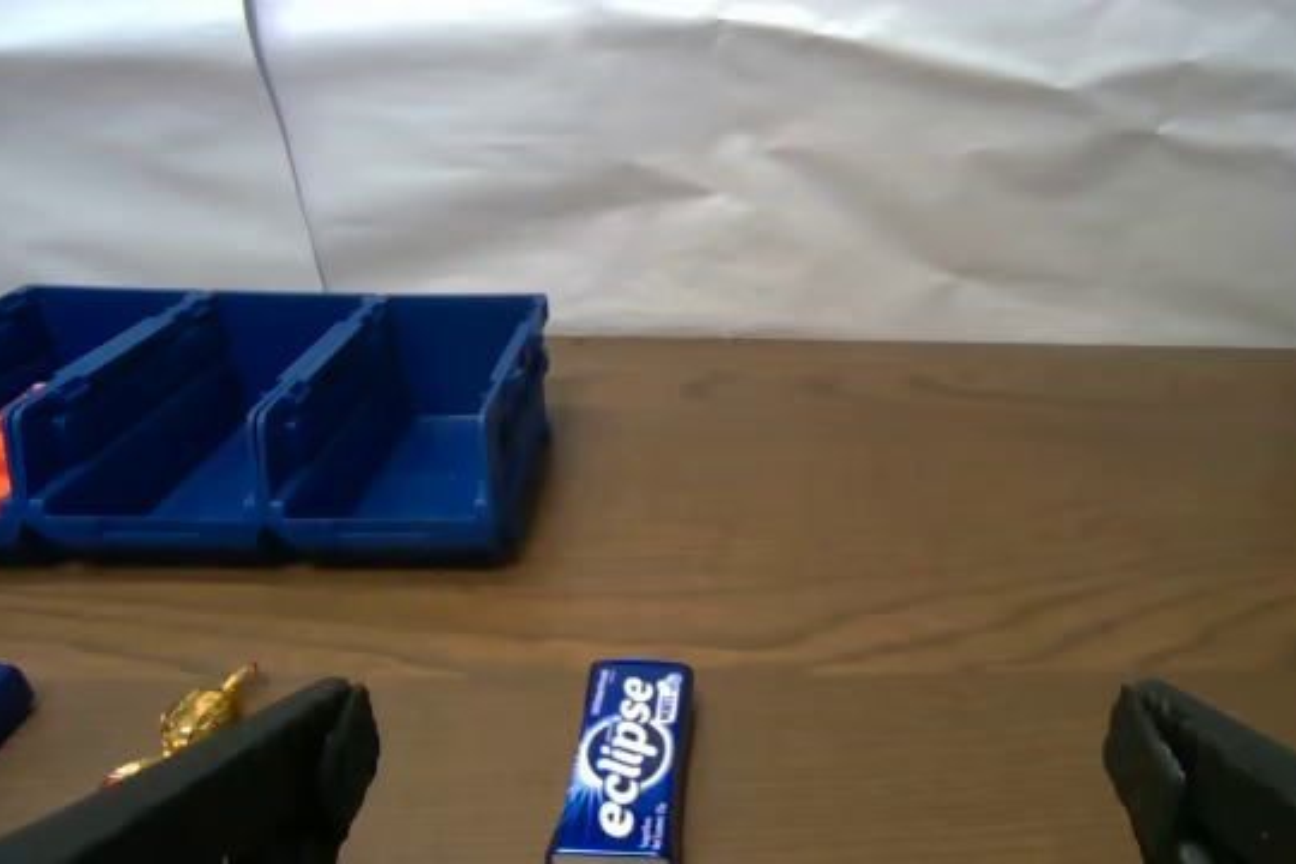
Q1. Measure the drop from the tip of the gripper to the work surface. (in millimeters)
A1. 171 millimeters

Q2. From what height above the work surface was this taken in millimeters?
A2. 247 millimeters

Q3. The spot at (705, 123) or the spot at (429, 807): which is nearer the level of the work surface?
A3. the spot at (429, 807)

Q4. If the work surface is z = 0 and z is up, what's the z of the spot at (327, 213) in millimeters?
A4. 94 millimeters

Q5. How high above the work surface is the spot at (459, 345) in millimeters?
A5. 52 millimeters

